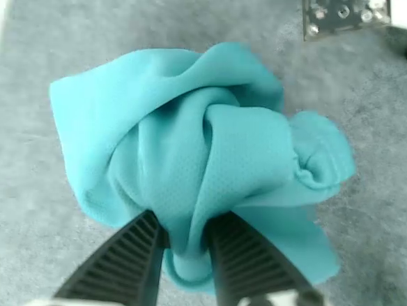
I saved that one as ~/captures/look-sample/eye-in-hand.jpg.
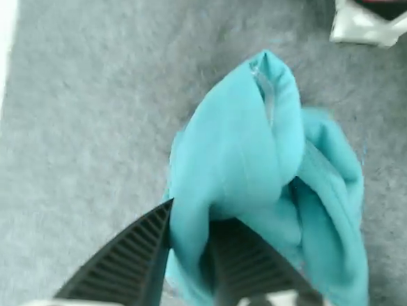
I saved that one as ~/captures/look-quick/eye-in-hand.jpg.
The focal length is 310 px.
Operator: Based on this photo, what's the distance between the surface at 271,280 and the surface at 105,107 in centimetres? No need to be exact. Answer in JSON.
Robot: {"value_cm": 32}
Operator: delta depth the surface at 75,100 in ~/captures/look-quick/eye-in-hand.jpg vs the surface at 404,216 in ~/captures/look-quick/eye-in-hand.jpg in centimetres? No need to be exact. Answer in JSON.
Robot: {"value_cm": 13}
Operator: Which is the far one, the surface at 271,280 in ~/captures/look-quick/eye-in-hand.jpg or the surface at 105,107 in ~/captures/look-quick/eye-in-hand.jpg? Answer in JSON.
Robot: {"value": "surface at 105,107 in ~/captures/look-quick/eye-in-hand.jpg"}
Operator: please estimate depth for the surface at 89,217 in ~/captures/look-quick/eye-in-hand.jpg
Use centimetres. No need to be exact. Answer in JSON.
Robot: {"value_cm": 37}
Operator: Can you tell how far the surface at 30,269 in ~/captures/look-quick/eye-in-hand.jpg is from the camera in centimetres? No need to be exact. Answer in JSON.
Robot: {"value_cm": 41}
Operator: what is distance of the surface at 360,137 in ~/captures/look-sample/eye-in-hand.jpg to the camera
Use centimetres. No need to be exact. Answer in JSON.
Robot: {"value_cm": 25}
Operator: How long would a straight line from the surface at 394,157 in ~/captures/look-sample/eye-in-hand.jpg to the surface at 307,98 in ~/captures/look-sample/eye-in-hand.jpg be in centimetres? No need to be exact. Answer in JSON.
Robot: {"value_cm": 8}
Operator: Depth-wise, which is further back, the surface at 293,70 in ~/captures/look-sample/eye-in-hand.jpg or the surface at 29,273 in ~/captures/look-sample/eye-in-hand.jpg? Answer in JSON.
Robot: {"value": "surface at 29,273 in ~/captures/look-sample/eye-in-hand.jpg"}
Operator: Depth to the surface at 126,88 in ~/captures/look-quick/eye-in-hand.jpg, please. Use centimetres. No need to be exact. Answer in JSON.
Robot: {"value_cm": 36}
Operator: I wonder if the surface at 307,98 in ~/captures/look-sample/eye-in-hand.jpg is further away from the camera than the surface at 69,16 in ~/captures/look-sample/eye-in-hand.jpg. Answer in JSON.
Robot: {"value": false}
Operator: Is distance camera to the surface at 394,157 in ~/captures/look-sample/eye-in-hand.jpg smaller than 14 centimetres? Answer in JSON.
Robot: {"value": false}
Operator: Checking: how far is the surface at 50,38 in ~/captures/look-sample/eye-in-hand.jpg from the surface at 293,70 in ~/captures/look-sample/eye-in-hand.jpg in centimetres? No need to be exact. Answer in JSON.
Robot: {"value_cm": 27}
